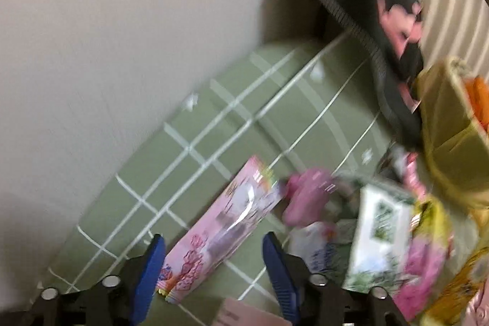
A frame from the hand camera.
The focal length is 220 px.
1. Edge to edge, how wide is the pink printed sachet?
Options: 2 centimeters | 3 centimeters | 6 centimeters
3 centimeters
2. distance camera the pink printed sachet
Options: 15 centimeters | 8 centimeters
15 centimeters
